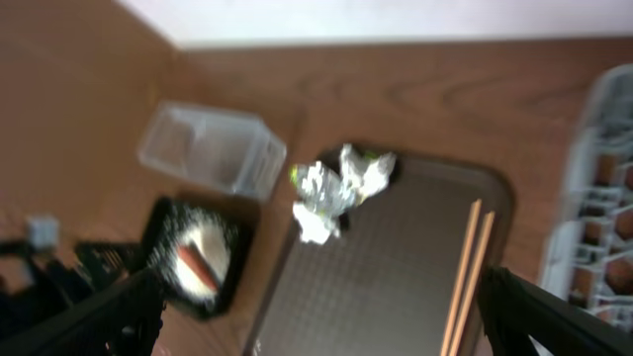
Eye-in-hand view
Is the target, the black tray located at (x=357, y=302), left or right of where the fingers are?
Right.

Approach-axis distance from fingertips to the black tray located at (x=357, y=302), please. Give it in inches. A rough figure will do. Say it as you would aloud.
Eleven inches.

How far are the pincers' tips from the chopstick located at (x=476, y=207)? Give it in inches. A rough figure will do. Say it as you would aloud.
Fifteen inches.

